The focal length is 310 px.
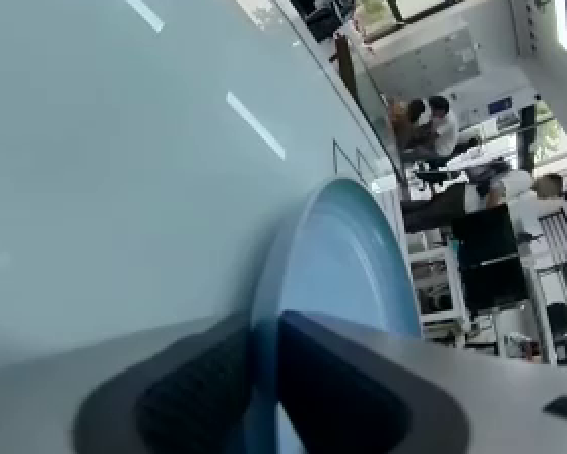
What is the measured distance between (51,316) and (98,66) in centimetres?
9.4

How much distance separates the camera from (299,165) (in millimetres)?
234

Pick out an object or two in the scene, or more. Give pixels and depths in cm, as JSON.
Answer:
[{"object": "plate", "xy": [344, 259], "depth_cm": 22.9}]

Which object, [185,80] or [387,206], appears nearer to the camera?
[185,80]

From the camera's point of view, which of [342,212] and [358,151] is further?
[358,151]

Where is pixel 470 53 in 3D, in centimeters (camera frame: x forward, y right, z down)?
(361.5, 275.7, -235.8)

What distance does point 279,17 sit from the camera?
277mm

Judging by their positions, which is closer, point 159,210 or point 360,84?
point 159,210

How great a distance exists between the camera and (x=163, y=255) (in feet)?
0.378

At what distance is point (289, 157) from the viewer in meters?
0.222

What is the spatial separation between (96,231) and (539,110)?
6.703 m

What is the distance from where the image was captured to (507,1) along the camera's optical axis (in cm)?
313.6

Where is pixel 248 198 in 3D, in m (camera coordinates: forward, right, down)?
(0.170, -0.019, -0.016)

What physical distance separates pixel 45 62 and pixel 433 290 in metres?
3.561

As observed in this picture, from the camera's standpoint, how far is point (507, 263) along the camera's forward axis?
2.154 metres

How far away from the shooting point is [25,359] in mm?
67

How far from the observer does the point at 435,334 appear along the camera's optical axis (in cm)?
276.4

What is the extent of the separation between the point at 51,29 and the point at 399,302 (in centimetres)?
30.6
